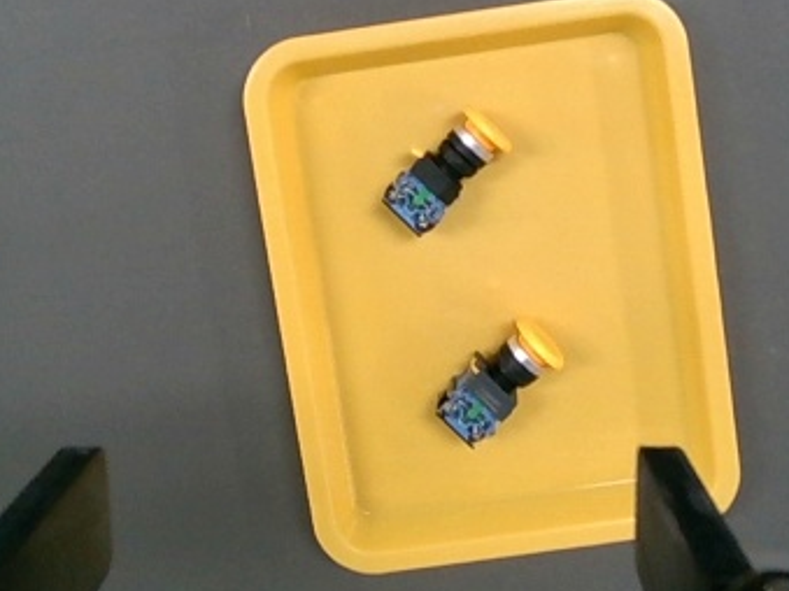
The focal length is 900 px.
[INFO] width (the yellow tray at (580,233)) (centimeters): 26.6
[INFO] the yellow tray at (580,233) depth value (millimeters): 567
